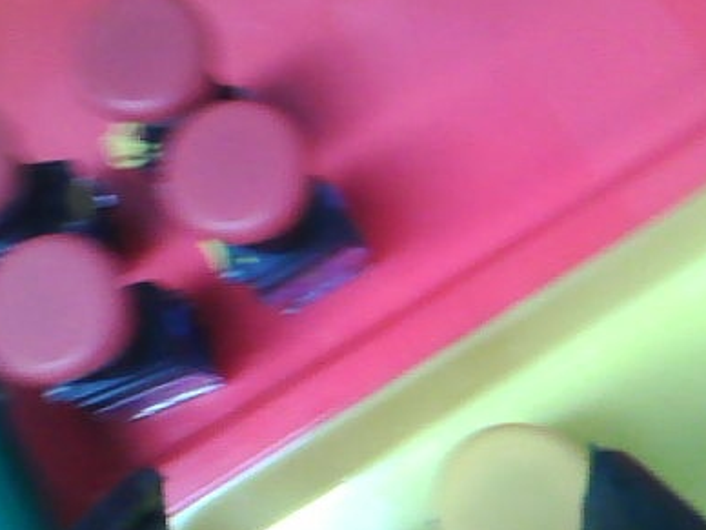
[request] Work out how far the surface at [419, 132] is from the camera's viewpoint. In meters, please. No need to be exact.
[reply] ~0.30 m
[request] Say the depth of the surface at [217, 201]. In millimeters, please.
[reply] ~221 mm
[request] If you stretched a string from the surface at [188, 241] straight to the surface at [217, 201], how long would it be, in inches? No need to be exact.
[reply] ~3 in
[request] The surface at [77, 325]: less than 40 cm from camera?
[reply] yes
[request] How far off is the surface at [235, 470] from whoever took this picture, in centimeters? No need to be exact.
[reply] ~25 cm
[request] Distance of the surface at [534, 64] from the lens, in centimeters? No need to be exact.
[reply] ~30 cm
